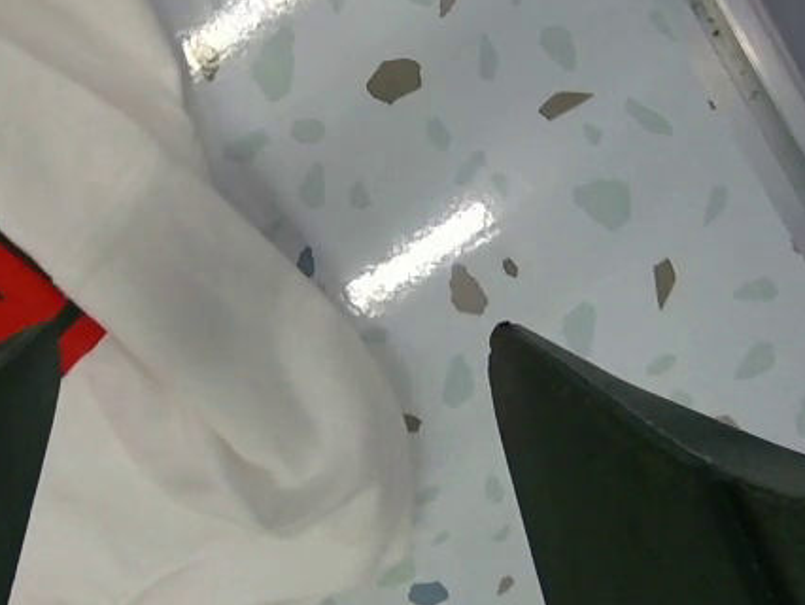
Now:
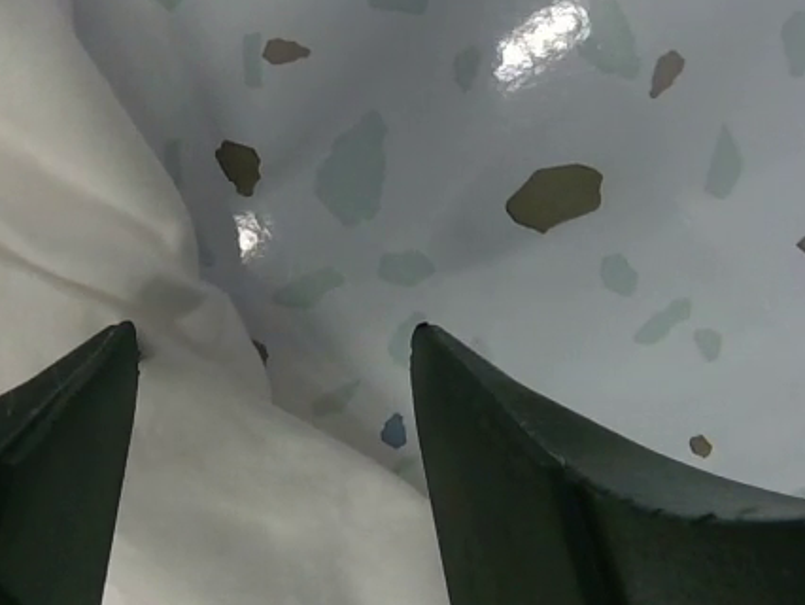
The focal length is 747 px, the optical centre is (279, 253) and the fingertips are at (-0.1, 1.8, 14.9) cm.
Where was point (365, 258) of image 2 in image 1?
[283, 124]
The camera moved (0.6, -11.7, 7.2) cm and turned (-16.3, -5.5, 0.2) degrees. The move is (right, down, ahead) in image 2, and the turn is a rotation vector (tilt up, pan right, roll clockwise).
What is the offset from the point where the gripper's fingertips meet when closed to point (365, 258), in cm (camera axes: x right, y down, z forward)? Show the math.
Same point in image 1: (283, 124)
Lens distortion: small
Without the rotation = (283, 124) rotated by (16.3, 5.5, -0.2) degrees = (358, -115)
Disparity in y = -115 - 258 = -373 px
Pixels from centre = -115 - 253 = -368 px
Depth = (focal length × move down - pixels from centre × move ahead) / disparity = (747 × (-11.7) - (-368) × 7.2) / (-373) = (-8739.9 - (-2649.6)) / (-373) = -6090.3 / (-373) = 16.3 cm
Right of the camera = (x - centre x) × depth / focal length = (365 - 279) × 16.3 / 747 = 1.9 cm
Down from the camera = (y - centre y) × depth / focal length = (258 - 253) × 16.3 / 747 = 0.1 cm
Offset = (right, down, depth) - fingertips = (1.9, 0.1, 16.3) - (-0.1, 1.8, 14.9) = (2.0, -1.7, 1.4) cm
Is that point where the fingertips would close? no
